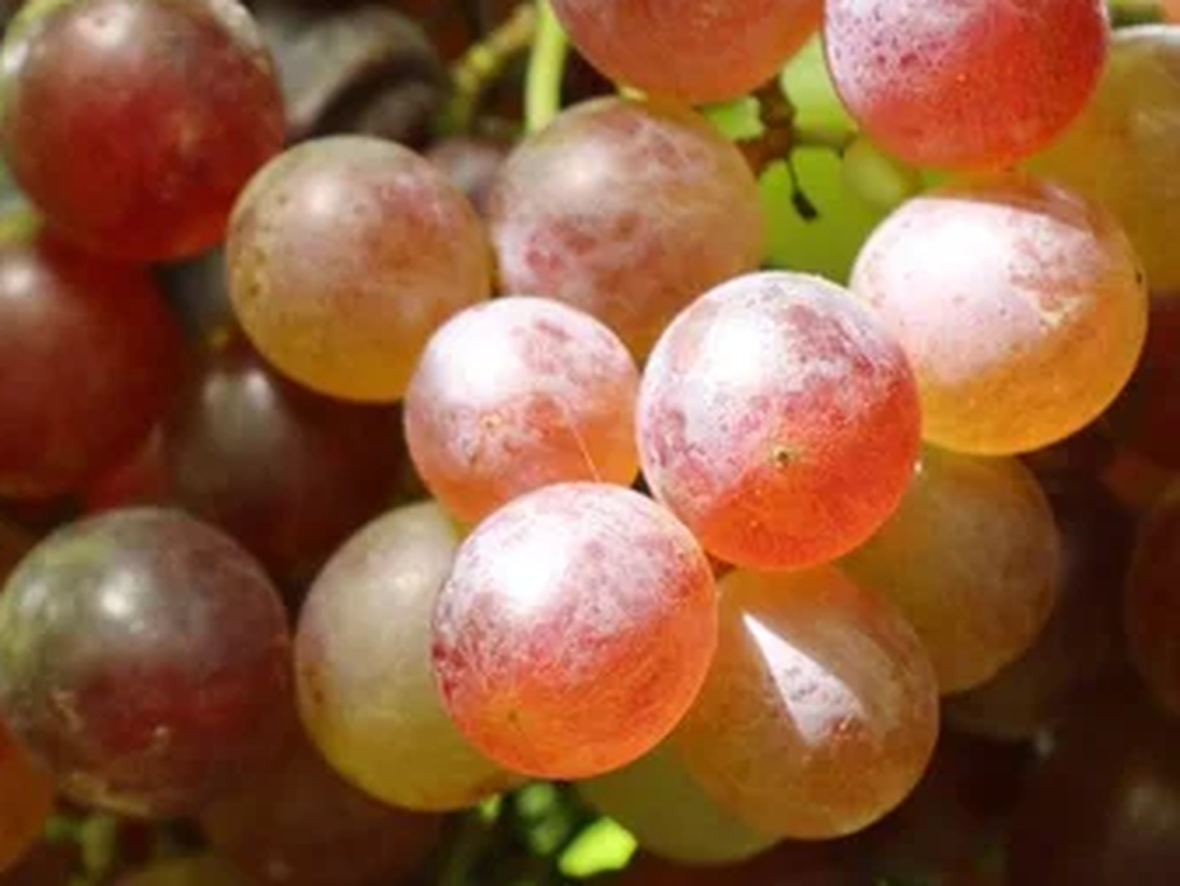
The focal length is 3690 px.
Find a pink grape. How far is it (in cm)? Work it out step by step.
Location: (779, 421)
Edge pixels: (758, 274), (800, 565)
Apparent size = √((800 - 758)² + (565 - 274)²) = 294 px
Real size ≈ 1.7 cm
Distance from the camera = focal length × real size / apparent size = 3690 × 1.7 / 294 = 21.3 cm
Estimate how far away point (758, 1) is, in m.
0.227
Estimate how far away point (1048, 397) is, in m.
0.218
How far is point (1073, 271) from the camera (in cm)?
21.8
